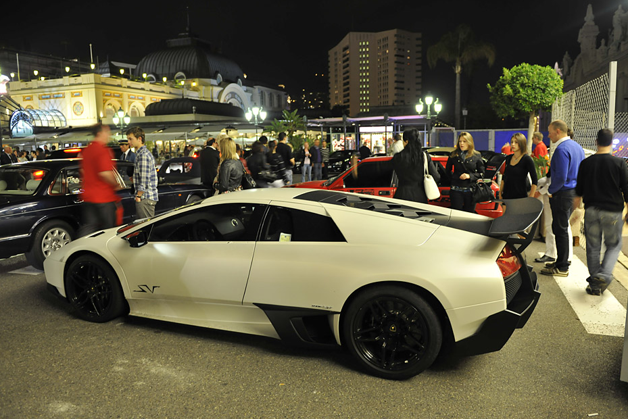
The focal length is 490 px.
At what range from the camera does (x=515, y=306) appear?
3.53m

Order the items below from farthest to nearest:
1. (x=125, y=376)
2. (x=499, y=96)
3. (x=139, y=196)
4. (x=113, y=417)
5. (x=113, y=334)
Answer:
(x=499, y=96) > (x=139, y=196) > (x=113, y=334) > (x=125, y=376) > (x=113, y=417)

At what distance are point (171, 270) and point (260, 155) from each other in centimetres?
620

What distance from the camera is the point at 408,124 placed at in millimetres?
34571

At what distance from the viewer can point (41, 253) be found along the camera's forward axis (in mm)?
7241

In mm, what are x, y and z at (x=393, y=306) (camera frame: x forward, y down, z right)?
(3589, 713, 582)

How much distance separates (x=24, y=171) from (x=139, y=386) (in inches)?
219

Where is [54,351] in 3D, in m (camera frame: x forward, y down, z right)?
(4.32, 1.23, -2.26)

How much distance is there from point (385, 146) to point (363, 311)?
88.7ft

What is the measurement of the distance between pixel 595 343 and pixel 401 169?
3286 millimetres

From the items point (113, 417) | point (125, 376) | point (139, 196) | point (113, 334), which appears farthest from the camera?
point (139, 196)

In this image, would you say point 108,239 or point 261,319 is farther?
point 108,239

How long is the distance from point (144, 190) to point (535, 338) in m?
5.69

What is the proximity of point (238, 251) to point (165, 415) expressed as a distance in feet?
4.50

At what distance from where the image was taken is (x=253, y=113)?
51440mm

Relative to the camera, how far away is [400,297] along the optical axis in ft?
11.5

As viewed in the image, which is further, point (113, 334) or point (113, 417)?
point (113, 334)

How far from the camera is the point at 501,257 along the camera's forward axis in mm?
3591

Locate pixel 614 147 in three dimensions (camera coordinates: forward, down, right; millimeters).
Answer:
(16412, -2098, 10174)

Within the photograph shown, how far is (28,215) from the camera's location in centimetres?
710

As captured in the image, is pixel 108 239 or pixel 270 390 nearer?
pixel 270 390

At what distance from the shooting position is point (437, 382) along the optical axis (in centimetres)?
360

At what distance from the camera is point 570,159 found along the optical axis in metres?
5.91
